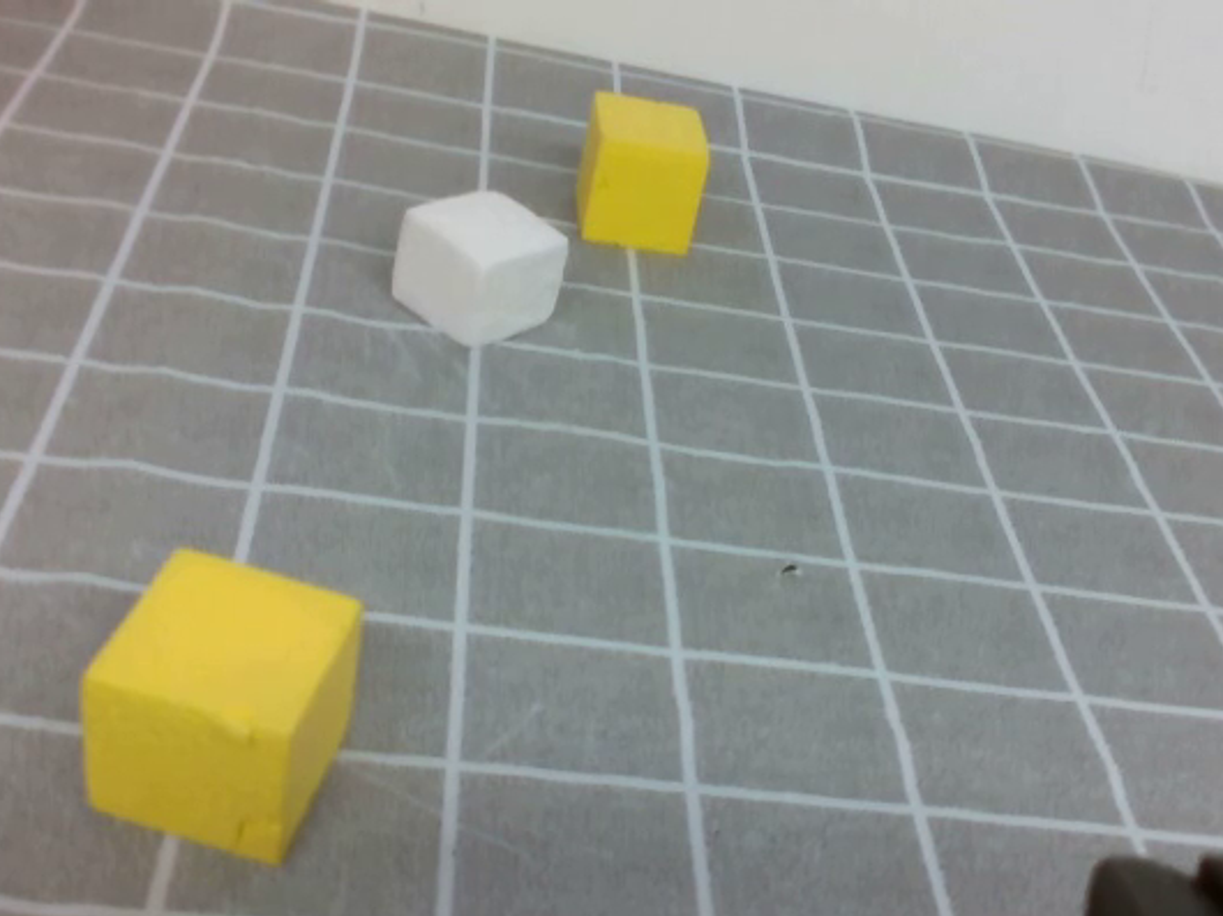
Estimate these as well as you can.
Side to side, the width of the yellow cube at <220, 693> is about 4.7 centimeters.
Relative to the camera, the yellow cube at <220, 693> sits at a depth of 22.7 centimeters.
